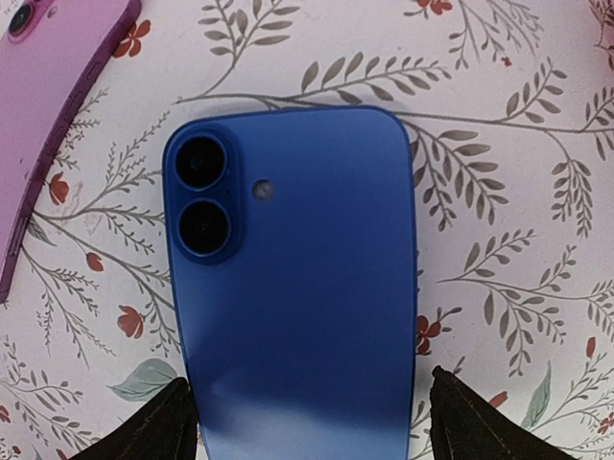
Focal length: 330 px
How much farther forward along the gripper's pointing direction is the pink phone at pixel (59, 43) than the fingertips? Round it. approx. 4 cm
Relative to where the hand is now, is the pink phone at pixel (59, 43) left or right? left
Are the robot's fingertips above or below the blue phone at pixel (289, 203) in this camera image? below
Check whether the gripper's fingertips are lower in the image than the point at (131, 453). no
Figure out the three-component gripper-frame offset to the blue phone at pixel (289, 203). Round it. 1 cm left, then 6 cm up, then 2 cm forward
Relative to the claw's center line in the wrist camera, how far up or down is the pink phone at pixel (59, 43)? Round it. 11 cm up
